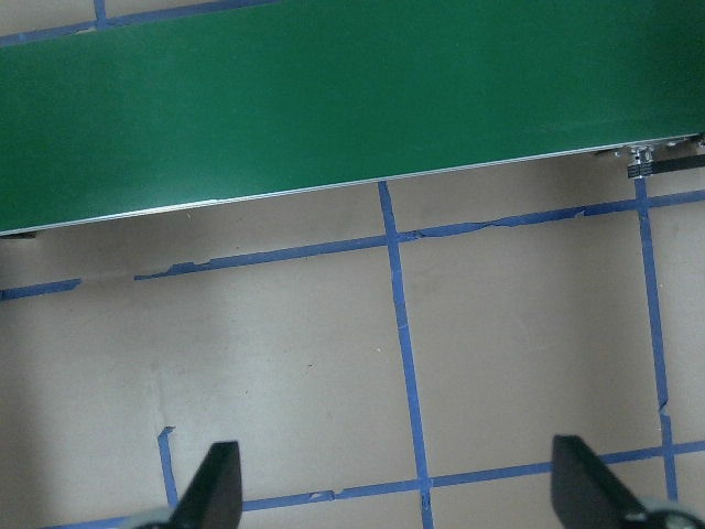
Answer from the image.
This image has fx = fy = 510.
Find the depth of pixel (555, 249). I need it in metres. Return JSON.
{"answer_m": 0.486}
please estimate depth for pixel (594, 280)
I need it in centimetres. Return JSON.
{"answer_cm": 48.7}
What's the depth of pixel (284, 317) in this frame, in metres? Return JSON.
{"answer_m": 0.492}
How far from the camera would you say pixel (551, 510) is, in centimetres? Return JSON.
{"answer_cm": 50.0}
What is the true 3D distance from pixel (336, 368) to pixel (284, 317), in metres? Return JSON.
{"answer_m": 0.070}
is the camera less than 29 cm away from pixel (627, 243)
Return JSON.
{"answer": false}
